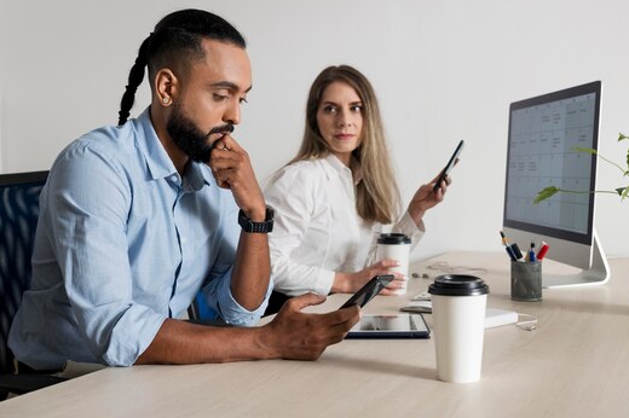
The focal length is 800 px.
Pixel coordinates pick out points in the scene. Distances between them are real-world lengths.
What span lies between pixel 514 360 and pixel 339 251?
51.8 inches

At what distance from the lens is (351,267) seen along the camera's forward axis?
2543mm

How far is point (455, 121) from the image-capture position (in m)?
3.04

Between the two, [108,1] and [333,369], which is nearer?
[333,369]

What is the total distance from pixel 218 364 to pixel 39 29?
2994mm

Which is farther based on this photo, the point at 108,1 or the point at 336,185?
the point at 108,1

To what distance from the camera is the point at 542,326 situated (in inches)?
60.1

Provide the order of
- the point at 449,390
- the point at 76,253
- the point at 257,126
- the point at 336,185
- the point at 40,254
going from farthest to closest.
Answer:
the point at 257,126, the point at 336,185, the point at 40,254, the point at 76,253, the point at 449,390

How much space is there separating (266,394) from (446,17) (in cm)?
225

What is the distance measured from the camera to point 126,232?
1541 millimetres

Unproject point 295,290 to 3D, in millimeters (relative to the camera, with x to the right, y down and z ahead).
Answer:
(-52, 226, 2232)

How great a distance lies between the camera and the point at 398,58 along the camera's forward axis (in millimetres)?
3106

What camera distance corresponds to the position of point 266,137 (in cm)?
334

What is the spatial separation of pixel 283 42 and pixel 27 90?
134 cm

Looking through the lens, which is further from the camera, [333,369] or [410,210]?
[410,210]

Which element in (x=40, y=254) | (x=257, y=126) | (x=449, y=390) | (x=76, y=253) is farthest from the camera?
(x=257, y=126)

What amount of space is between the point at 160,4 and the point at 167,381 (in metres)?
2.71

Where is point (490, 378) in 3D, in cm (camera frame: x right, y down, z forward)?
(25, 24, 114)

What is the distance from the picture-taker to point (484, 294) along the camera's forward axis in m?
1.12

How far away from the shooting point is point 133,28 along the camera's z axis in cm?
363

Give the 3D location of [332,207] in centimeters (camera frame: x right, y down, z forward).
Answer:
(6, -1, 252)

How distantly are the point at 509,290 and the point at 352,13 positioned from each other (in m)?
1.55

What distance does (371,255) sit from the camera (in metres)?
2.59
